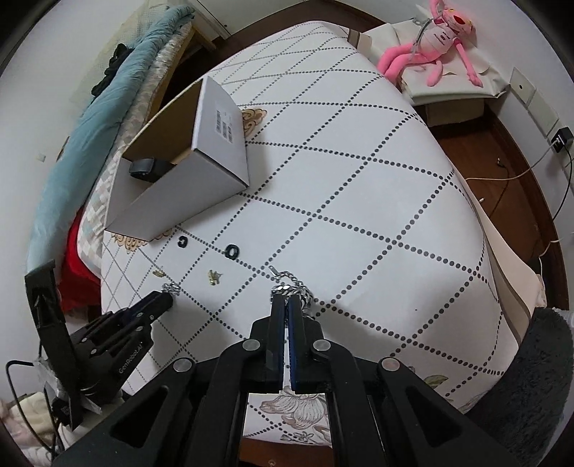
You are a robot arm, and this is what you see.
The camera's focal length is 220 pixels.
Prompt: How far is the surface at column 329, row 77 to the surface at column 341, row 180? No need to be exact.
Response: 14 cm

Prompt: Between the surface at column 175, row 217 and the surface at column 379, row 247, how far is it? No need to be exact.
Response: 20 cm

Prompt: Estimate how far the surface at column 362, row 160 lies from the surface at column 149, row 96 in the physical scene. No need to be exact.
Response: 87 cm

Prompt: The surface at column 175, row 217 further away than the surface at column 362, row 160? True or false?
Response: true

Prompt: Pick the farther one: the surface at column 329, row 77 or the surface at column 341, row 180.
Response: the surface at column 329, row 77

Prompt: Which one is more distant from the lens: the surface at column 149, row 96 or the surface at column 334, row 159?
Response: the surface at column 149, row 96

